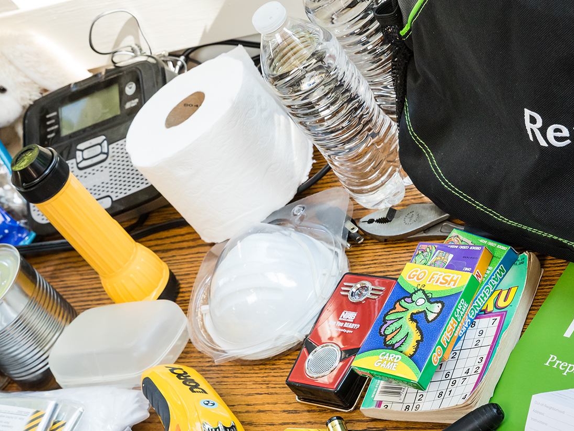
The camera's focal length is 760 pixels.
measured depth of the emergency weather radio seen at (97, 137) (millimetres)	582
